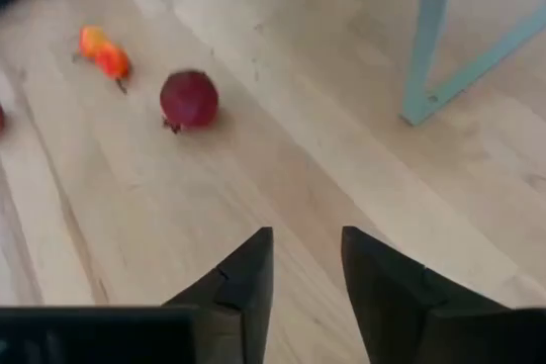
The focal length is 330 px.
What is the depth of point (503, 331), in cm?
3.9
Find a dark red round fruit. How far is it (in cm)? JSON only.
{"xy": [188, 91], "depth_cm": 26.1}
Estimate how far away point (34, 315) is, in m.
0.03
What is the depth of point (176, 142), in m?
0.29
